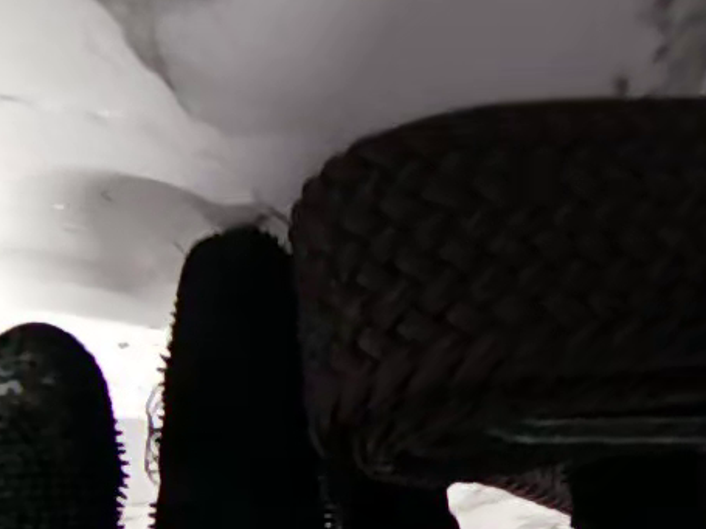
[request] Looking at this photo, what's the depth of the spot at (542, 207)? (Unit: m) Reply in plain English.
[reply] The range from the camera to the spot at (542, 207) is 0.087 m.
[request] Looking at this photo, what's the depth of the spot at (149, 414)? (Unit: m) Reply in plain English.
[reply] The range from the camera to the spot at (149, 414) is 0.182 m.
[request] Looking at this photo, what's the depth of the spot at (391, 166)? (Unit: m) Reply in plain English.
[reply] The range from the camera to the spot at (391, 166) is 0.094 m.
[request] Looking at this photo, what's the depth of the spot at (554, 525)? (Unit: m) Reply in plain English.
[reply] The range from the camera to the spot at (554, 525) is 0.330 m.
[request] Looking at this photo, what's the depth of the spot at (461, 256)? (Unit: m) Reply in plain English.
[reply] The range from the camera to the spot at (461, 256) is 0.086 m.
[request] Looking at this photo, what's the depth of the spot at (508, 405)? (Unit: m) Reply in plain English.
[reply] The range from the camera to the spot at (508, 405) is 0.082 m.
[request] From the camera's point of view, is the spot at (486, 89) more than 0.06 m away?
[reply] yes
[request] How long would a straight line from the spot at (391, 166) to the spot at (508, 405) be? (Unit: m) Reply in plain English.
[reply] Taking depth into account, the spot at (391, 166) and the spot at (508, 405) are 0.029 m apart.
